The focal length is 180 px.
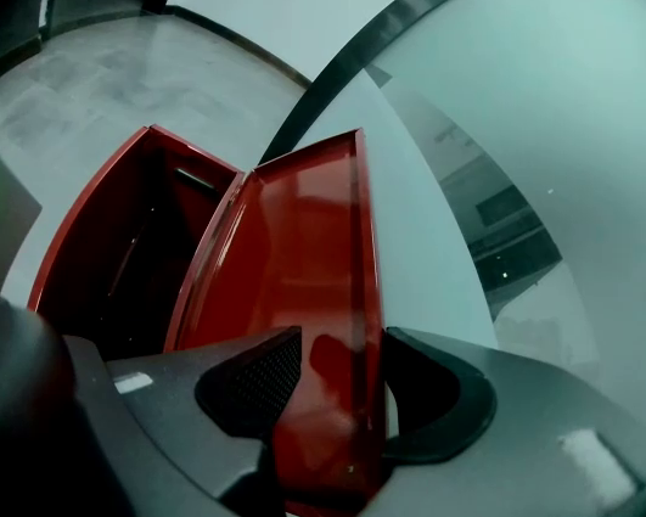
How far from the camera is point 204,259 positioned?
0.171m

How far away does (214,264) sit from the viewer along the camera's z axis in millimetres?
178

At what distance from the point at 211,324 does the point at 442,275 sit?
0.624ft

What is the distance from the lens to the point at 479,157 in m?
0.082

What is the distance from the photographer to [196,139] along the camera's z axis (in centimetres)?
81.1

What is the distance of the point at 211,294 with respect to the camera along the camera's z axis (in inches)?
6.59

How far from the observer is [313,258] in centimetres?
13.8

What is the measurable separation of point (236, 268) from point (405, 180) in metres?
0.172

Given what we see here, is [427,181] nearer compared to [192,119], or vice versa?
[427,181]

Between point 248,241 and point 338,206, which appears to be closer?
point 338,206

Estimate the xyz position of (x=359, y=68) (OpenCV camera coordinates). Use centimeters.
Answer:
(12.2, -71.6, 46.9)

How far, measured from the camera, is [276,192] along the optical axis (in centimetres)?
19.6

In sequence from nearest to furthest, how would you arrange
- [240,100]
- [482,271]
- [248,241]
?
[482,271] → [248,241] → [240,100]

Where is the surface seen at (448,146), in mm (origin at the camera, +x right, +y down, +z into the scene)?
(96, -85, 105)

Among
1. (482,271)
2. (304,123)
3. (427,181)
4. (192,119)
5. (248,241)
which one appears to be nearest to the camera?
(482,271)

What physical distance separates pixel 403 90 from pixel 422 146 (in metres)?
0.161

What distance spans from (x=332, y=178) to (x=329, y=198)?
26 millimetres

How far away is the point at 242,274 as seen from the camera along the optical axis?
16.4cm

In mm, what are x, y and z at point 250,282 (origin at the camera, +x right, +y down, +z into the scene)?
(-64, 22, 157)

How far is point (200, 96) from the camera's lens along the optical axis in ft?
2.879

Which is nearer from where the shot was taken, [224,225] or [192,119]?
[224,225]

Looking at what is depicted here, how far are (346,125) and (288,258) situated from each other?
12.78 inches

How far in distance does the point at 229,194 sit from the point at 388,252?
215 mm
